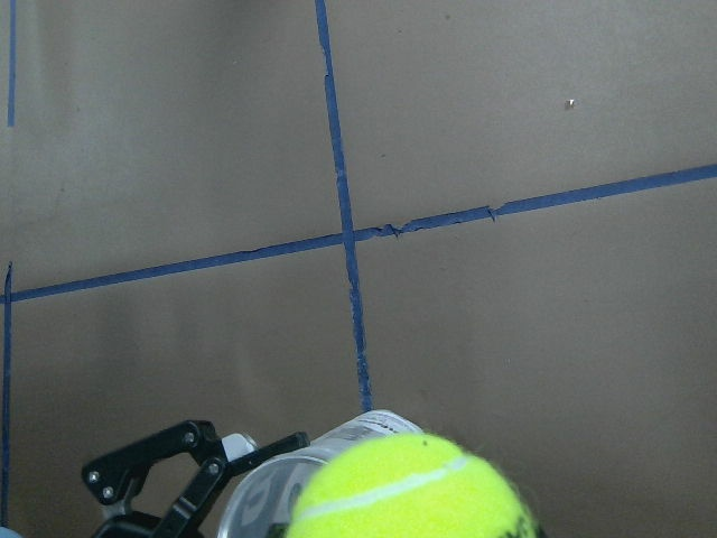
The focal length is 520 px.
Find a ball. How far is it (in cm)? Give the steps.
Location: (401, 484)
Edge pixels: (307, 485), (510, 485)
Apparent size = 510 − 307 = 203 px
Physical size ≈ 4.6 cm
Depth = focal length × physical size / apparent size = 520 × 4.6 / 203 = 11.8 cm
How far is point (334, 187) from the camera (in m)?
0.48
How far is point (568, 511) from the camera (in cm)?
38.8
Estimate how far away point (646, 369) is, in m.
0.39
